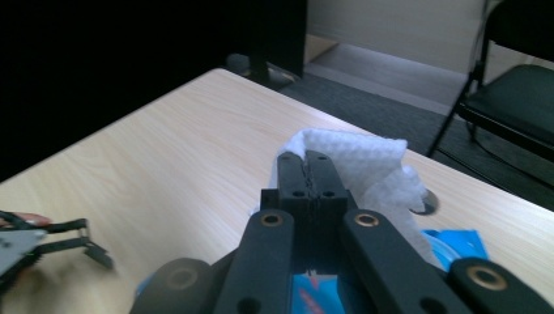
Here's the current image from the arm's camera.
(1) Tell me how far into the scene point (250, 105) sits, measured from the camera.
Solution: 589 millimetres
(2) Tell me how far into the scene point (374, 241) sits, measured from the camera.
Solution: 63 millimetres
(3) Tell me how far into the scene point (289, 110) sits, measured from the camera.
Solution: 564 millimetres
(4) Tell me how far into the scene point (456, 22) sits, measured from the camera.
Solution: 1280 millimetres
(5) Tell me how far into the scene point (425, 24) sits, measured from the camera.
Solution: 1366 millimetres
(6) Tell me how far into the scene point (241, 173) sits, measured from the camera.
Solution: 457 millimetres
